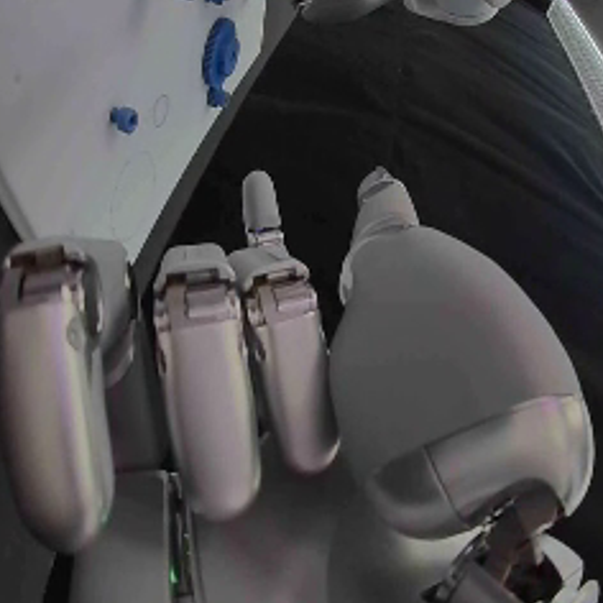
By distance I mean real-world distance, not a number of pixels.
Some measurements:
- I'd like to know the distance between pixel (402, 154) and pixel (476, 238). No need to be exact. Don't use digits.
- two hundred ninety-seven millimetres
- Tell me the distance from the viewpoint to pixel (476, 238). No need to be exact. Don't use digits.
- eight hundred eighty-two millimetres
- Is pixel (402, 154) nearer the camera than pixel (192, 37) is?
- nope
